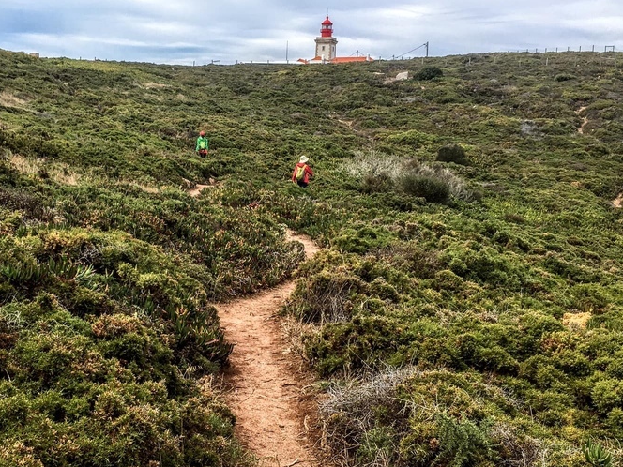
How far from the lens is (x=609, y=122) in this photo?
3641 centimetres

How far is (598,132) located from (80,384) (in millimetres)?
35792

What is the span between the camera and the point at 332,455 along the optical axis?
6.05 metres

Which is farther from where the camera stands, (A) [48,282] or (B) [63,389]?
(A) [48,282]

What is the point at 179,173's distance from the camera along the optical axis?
17583mm

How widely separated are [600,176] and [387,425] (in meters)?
24.0

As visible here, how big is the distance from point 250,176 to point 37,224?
11.6 m

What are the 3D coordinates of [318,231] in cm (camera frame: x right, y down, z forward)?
(15, -4, 1470)

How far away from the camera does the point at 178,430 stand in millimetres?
5162

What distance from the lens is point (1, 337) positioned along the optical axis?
505cm

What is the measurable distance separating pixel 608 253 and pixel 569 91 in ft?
104

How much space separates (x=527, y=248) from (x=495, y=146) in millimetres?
17001

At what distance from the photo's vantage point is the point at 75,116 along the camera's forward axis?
2305cm

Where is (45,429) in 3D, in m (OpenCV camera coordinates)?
(-2.25, 1.66, 4.12)

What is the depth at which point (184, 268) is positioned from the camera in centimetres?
963

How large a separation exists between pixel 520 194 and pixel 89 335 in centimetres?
1957

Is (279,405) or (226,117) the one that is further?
(226,117)

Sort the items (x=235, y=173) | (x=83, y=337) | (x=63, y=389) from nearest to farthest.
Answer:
(x=63, y=389), (x=83, y=337), (x=235, y=173)

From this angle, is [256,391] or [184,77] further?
[184,77]

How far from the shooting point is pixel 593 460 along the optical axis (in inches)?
186

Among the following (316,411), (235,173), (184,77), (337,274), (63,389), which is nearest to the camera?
(63,389)

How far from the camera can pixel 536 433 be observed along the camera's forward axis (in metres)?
5.83

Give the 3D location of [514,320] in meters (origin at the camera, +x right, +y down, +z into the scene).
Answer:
(3.22, 1.42, 8.87)
